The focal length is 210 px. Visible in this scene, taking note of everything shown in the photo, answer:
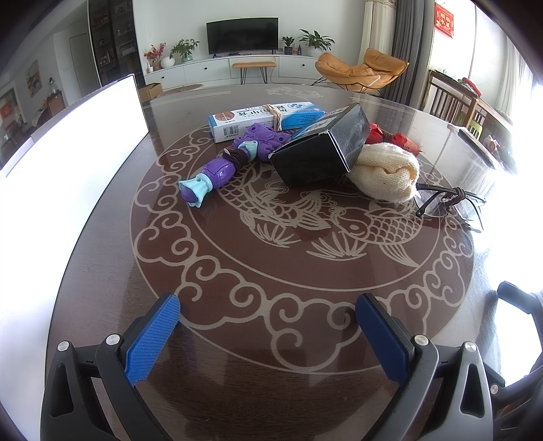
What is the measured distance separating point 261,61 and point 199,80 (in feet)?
2.526

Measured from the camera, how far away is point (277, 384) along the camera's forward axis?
0.084 meters

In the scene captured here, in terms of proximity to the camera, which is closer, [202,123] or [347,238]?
[347,238]

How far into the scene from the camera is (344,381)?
0.269 ft

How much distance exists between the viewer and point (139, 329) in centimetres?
7.0

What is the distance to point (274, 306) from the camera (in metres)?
0.109

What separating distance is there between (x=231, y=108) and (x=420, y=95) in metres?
2.354

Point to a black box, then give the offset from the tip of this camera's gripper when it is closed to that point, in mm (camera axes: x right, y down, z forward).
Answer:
[322,149], offset (36, -88, -10)

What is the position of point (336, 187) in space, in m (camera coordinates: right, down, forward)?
(0.058, -0.039, 0.164)

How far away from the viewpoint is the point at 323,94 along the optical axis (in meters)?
0.352

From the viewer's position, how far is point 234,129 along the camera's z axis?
0.201 metres

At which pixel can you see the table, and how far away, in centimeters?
[272,271], 12.1 centimeters

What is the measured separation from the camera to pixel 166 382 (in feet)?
0.265

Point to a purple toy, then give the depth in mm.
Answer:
[224, 166], 151 mm

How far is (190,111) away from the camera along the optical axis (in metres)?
0.287

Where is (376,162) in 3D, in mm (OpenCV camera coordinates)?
(79, -52, 128)

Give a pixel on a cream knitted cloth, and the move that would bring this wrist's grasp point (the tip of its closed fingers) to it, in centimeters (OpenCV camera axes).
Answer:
(387, 173), offset (8.5, -7.8, -0.6)

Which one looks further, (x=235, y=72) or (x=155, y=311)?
(x=235, y=72)

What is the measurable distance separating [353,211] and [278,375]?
0.402ft

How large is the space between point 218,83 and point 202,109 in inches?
94.17

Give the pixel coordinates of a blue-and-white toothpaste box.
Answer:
(265, 117)

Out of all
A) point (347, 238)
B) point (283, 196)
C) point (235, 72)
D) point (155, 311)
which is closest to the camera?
point (155, 311)

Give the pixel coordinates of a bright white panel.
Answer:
(64, 149)
